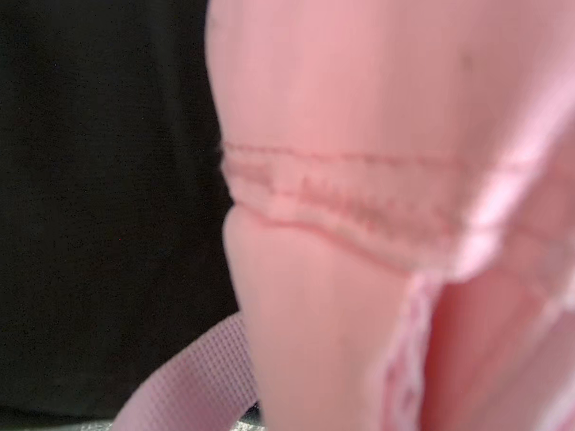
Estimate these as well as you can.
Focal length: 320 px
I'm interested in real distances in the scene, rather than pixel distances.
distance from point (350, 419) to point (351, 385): 6 mm
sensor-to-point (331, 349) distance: 70 mm
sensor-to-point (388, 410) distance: 70 mm
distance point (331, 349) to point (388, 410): 18 mm
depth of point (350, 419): 69 mm
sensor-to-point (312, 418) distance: 71 mm
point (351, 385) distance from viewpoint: 70 mm
